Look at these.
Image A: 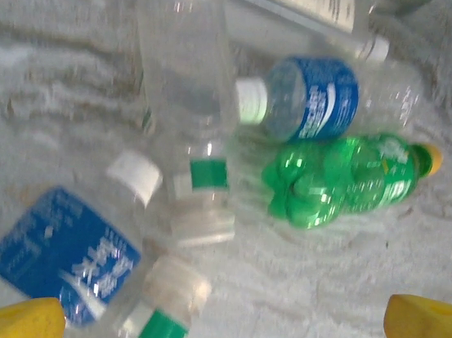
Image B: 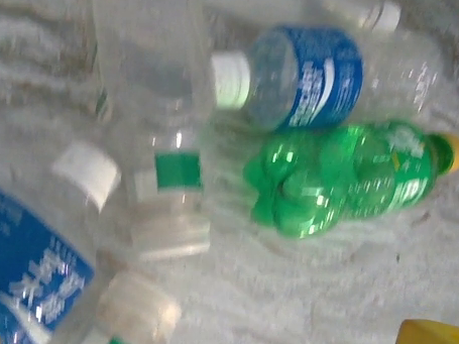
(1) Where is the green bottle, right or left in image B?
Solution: right
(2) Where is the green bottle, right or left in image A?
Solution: right
